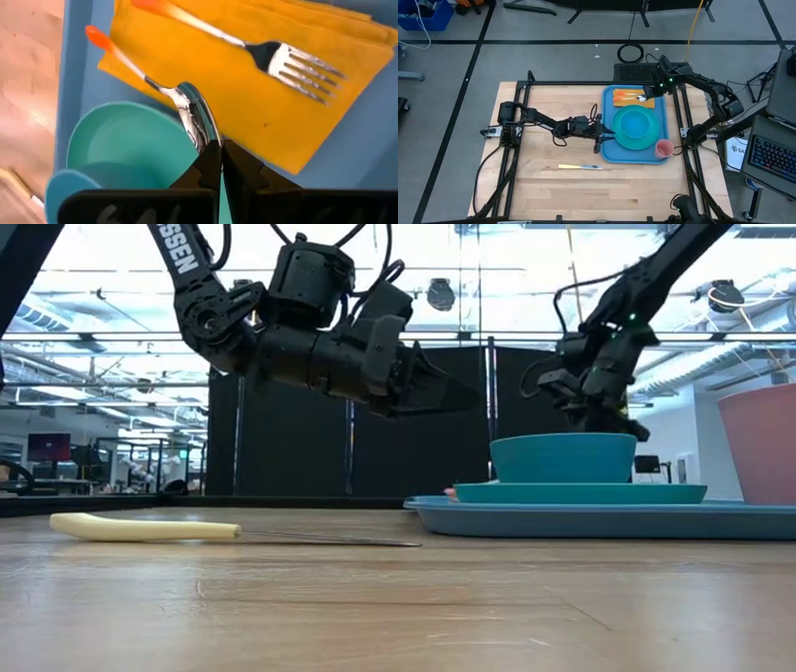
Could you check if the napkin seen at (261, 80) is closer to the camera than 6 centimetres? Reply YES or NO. NO
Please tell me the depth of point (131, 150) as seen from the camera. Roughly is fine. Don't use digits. twenty-four centimetres
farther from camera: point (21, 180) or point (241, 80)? point (21, 180)
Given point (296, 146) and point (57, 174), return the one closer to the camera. point (296, 146)
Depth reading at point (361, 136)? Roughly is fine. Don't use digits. fourteen centimetres
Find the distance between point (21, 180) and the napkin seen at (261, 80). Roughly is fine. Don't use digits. fifty-five centimetres
